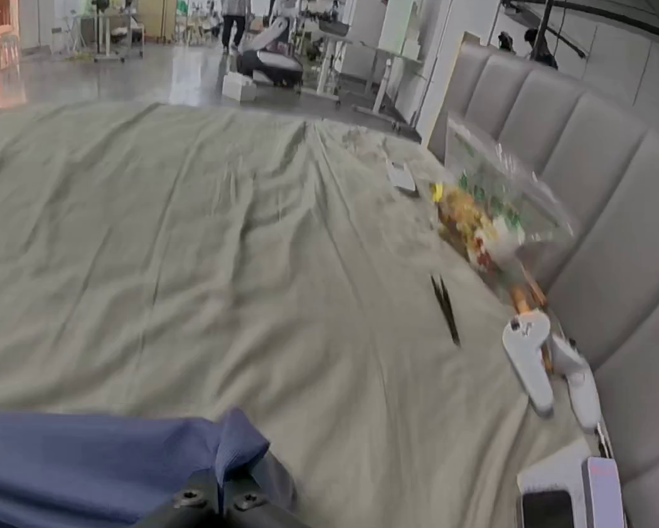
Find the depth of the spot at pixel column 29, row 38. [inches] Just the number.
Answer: 158.2
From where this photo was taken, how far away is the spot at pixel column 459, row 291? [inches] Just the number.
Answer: 19.0
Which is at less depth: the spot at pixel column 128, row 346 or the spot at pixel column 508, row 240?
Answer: spot at pixel column 128, row 346
